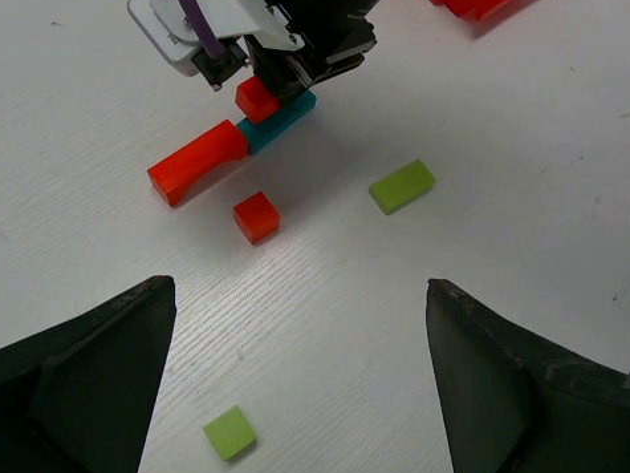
The breadth of the lime-green cube seen at (230, 435) is about 27 mm.
In this image, the depth of the lime-green cube seen at (230, 435) is roughly 332 mm.
